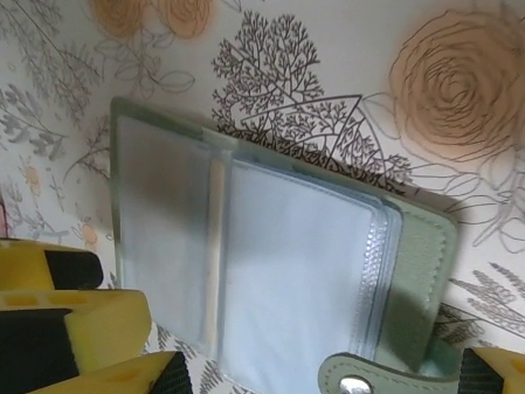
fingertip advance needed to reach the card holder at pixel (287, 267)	6.8cm
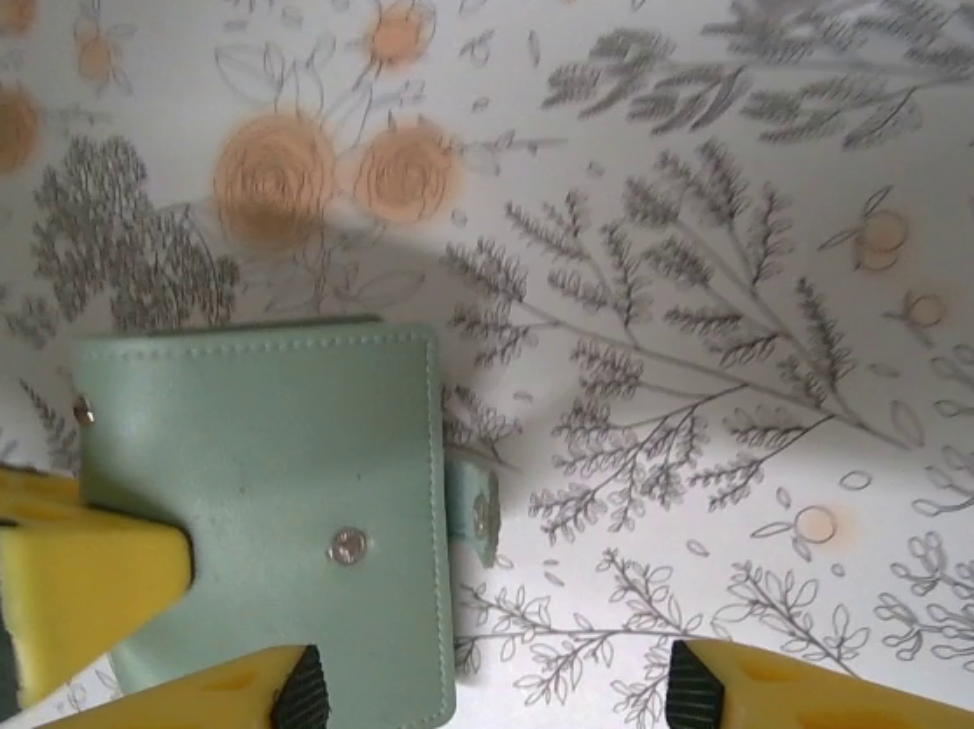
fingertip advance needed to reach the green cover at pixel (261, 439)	6.5cm
